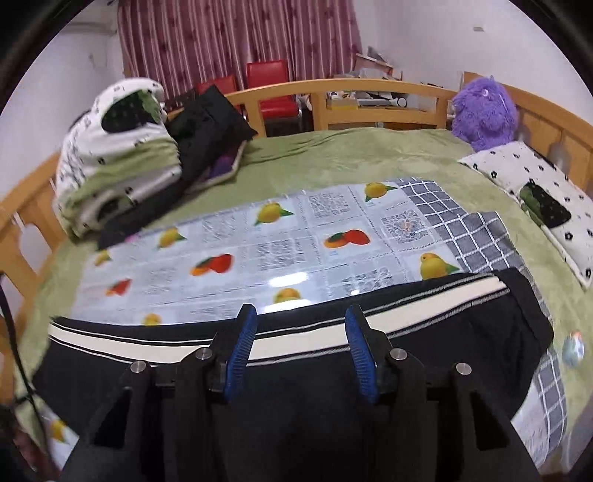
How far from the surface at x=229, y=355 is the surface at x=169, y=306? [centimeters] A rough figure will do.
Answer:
34 cm
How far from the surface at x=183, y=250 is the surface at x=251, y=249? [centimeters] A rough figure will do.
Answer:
16 cm
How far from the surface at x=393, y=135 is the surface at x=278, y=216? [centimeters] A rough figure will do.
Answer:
71 cm
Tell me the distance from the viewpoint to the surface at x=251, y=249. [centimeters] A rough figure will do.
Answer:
42 cm
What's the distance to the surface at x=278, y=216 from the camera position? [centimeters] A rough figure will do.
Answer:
48 cm
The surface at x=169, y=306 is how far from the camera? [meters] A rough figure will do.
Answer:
0.34 m
